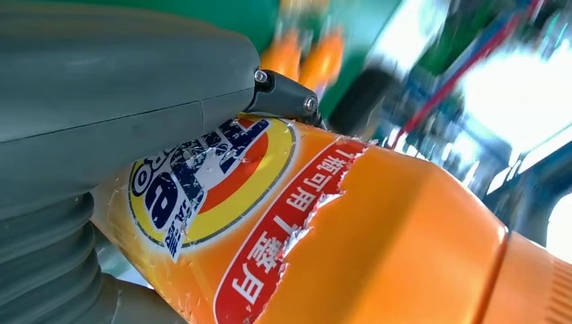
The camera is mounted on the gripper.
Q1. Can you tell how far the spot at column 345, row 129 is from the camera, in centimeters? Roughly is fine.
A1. Somewhere near 82 centimeters.

